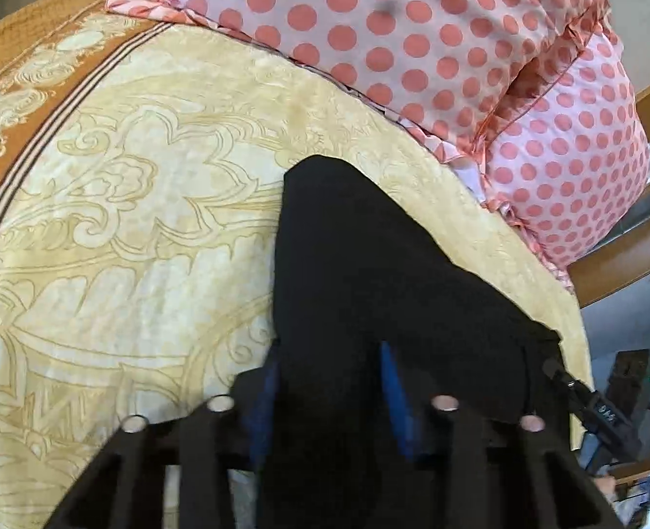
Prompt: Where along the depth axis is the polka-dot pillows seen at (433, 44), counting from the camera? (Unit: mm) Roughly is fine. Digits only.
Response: 237

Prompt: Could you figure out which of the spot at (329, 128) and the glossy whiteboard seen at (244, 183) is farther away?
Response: Not in view

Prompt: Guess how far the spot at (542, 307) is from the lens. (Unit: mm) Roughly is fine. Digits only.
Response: 365

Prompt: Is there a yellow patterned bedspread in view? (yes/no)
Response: Yes

